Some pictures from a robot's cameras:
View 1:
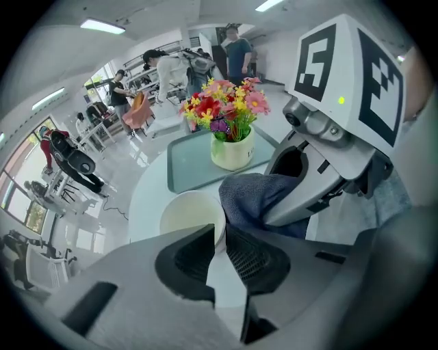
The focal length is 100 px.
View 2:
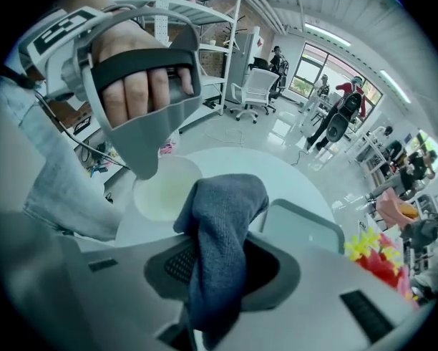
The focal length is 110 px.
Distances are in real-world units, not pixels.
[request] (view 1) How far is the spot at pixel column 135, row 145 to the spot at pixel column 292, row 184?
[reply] 2.488 m
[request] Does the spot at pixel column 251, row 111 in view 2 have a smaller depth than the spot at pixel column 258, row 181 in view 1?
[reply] No
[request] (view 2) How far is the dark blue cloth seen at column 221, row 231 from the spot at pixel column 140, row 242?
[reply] 0.167 m
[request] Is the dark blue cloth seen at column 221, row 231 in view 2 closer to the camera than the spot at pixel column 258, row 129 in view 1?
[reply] Yes
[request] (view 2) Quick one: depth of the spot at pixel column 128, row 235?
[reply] 0.141 m
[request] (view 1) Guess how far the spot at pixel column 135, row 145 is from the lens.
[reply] 1.736 m
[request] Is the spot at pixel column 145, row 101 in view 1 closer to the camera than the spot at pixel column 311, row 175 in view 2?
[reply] No
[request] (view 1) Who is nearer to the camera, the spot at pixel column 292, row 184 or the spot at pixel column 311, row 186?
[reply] The spot at pixel column 311, row 186
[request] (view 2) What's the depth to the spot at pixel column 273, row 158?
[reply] 0.280 m
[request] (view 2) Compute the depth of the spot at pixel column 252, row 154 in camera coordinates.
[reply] 0.278 m
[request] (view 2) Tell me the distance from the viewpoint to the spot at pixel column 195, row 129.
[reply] 1.404 m
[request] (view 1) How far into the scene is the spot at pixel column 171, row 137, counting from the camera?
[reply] 1.193 m
